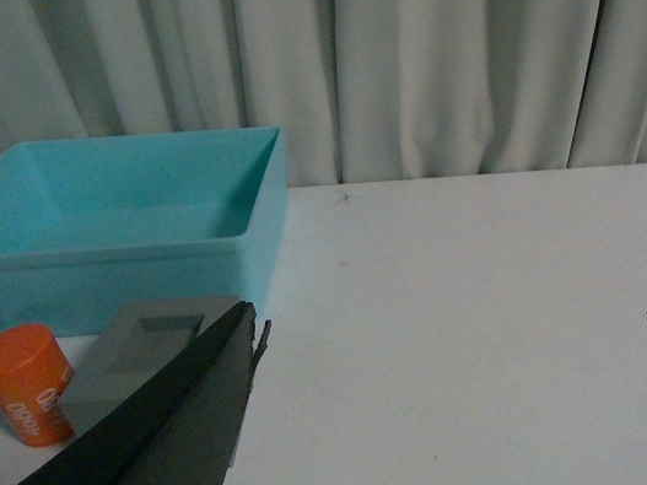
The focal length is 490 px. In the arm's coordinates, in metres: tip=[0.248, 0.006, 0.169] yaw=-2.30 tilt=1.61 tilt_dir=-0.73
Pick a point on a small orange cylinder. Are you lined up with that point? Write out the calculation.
Small orange cylinder: at (37, 373)
Going straight down, the gripper lands: below the image
Error right in the image ≈ -0.260 m
Error up in the image ≈ 0.162 m
Image right, in the arm's axes = (cos(yaw), sin(yaw)) = (cos(-2.30), sin(-2.30)) = (-0.666, -0.746)
Image up, in the arm's axes = (-sin(yaw), cos(yaw)) = (0.746, -0.666)
Move = error right * image right + error up * image up = -0.260 * (-0.666, -0.746) + 0.162 * (0.746, -0.666) = (0.294, 0.086) m
Target = tip + move = (0.248, 0.006) + (0.294, 0.086) = (0.542, 0.092) m
Length of the move = sqrt(0.294^2 + 0.086^2) = 0.306 m
Lined up (within 0.02 m)? 0.306 >= 0.02, so no
